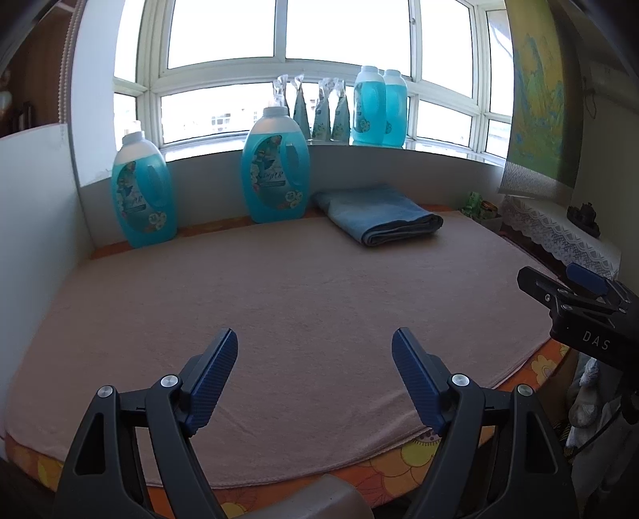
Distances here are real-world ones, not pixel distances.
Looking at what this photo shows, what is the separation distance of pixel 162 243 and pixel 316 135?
516 mm

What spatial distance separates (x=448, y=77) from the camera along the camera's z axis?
1128 millimetres

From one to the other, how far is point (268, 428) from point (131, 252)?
1.659 feet

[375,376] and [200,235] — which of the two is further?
[200,235]

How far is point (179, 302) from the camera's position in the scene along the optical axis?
325mm

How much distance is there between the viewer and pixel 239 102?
3.253ft

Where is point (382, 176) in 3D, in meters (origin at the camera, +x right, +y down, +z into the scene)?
(0.185, -0.244, 0.632)

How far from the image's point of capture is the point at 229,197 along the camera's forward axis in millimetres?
558

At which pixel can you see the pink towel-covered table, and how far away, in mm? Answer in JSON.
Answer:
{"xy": [280, 311], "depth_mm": 310}

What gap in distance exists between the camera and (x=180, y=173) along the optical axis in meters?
0.482

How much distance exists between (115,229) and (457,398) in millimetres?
728

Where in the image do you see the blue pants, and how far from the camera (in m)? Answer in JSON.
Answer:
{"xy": [378, 214], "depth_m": 0.492}

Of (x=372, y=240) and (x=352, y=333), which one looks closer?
(x=352, y=333)

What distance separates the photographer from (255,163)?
46.8 cm

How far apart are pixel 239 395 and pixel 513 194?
1.208 m

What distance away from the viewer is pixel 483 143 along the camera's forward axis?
1.361 metres

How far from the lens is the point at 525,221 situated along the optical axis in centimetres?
79.0

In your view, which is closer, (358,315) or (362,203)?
(358,315)

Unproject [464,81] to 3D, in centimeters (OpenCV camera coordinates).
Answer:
(106.2, -130.8, 114.4)
